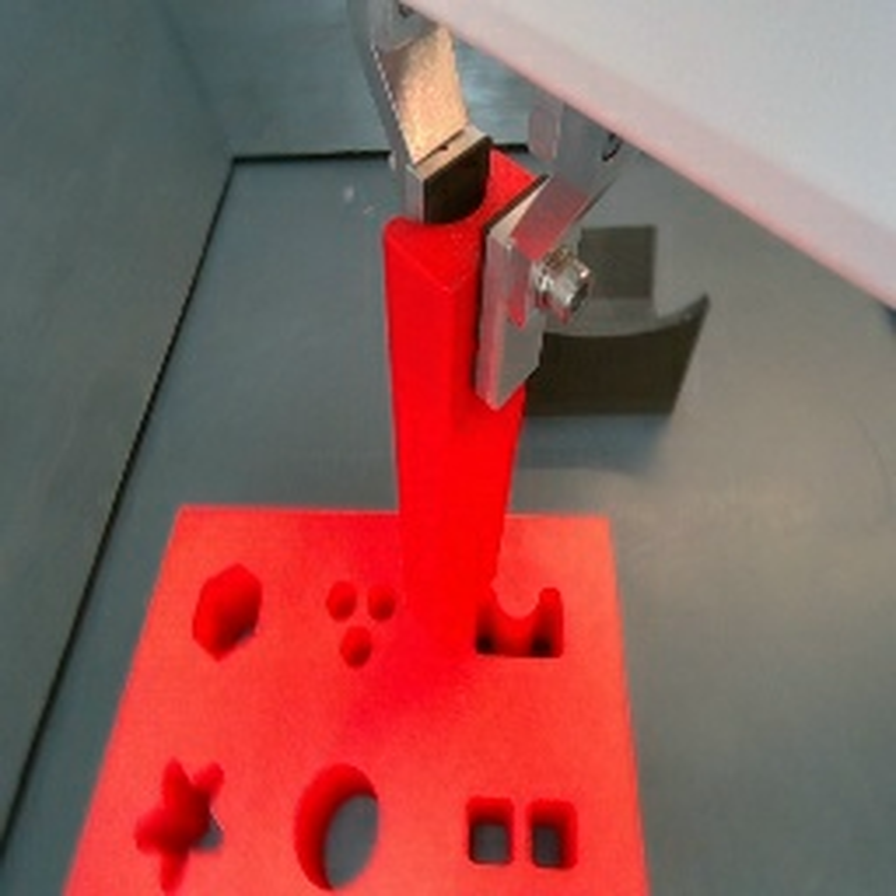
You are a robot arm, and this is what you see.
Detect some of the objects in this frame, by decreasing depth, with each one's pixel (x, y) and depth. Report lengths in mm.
dark curved plastic part: [617, 355]; 328 mm
red board with holes: [453, 663]; 247 mm

